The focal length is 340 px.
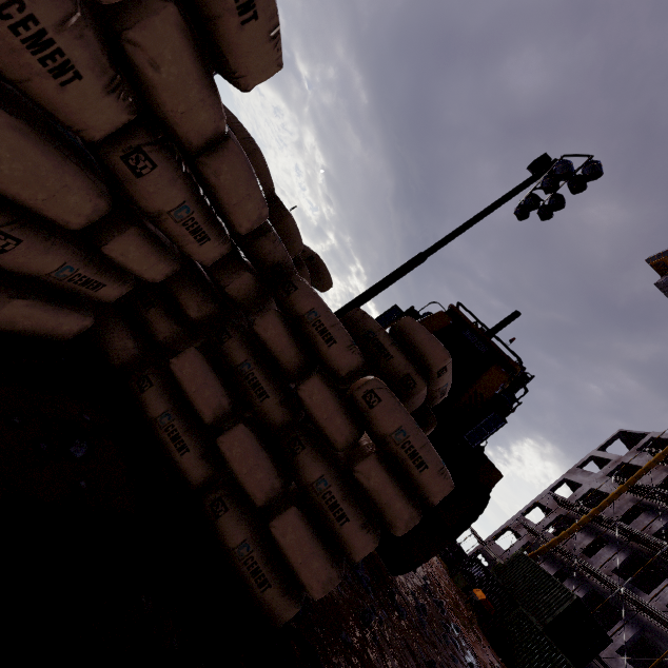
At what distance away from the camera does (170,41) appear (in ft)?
2.37

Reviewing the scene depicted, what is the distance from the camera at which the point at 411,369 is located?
1725 millimetres

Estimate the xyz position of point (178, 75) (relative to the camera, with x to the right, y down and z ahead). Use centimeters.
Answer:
(-36, -60, 78)

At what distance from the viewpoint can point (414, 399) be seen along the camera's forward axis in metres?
1.71

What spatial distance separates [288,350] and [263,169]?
1011 millimetres

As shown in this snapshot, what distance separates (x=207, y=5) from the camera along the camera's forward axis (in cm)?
72

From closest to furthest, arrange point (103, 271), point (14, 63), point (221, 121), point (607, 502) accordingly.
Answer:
point (14, 63) < point (221, 121) < point (103, 271) < point (607, 502)

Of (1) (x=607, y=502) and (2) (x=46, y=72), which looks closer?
(2) (x=46, y=72)

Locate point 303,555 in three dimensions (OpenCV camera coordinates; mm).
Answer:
(-123, 892, 1357)

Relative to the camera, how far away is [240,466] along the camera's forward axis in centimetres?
143

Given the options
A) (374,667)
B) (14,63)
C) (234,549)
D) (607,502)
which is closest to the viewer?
(14,63)

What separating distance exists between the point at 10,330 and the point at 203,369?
2.15ft

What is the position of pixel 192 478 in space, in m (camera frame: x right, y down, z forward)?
(-0.62, 0.63, 1.47)

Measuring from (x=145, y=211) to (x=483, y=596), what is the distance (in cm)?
2591

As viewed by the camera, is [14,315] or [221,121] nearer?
[221,121]

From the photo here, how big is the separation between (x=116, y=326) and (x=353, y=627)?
2697 mm

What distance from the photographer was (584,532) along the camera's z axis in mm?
28193

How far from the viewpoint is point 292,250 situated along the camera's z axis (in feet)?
7.37

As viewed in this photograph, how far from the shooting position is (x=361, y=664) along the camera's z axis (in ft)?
7.50

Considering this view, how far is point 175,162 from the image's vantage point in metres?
0.98

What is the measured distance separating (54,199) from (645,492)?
38288 millimetres

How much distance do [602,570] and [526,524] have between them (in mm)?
6765

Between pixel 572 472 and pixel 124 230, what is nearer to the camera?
pixel 124 230
